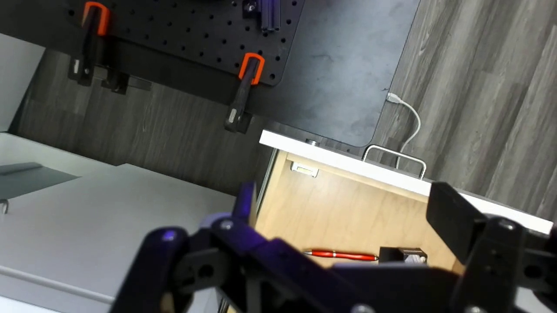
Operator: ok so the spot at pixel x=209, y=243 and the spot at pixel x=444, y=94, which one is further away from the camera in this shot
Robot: spot at pixel x=444, y=94
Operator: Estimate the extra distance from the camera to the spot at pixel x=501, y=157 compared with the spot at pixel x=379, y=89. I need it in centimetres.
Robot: 89.1
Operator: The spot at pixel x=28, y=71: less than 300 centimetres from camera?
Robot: Yes.
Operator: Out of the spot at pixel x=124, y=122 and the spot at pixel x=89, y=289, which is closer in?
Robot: spot at pixel x=89, y=289
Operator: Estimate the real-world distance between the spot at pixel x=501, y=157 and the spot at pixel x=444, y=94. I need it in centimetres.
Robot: 37.0
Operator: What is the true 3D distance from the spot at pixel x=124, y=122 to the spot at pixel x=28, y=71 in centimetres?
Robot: 35.0
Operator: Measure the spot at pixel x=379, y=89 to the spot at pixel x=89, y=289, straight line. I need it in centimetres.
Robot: 50.5
